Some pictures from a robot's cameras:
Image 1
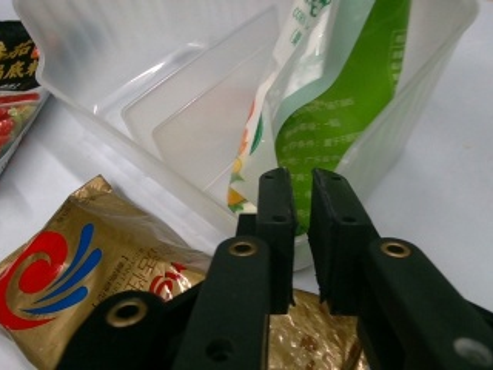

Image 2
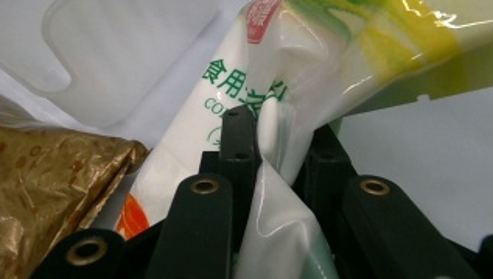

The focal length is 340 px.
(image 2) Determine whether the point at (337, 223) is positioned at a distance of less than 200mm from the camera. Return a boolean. true
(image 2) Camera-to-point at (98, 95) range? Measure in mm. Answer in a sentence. The distance from the camera to the point at (98, 95) comes out to 181mm.
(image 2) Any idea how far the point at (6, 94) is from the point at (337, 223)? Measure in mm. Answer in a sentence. A string stretched from the point at (6, 94) to the point at (337, 223) would measure 257mm.
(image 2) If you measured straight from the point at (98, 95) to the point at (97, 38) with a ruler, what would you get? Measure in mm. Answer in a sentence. From the point at (98, 95) to the point at (97, 38) it is 36mm.
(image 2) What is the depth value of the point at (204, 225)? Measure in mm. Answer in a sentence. The range from the camera to the point at (204, 225) is 63mm.
